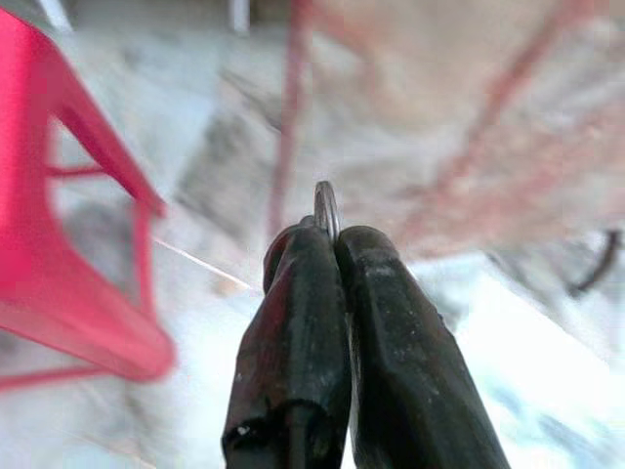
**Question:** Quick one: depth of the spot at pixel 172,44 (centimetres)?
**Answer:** 91.1 cm

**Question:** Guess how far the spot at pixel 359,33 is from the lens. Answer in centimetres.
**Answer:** 18.8 cm

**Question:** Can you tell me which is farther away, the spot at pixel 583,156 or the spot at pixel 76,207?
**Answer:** the spot at pixel 76,207

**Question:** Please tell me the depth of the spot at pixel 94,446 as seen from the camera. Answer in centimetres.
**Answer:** 59.2 cm

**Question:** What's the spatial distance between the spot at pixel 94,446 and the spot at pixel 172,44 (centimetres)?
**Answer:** 82.1 cm

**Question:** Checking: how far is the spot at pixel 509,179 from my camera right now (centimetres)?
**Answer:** 38.2 cm

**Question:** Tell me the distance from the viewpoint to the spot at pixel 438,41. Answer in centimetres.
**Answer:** 20.2 cm

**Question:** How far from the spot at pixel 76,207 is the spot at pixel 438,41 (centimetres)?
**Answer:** 74.7 cm

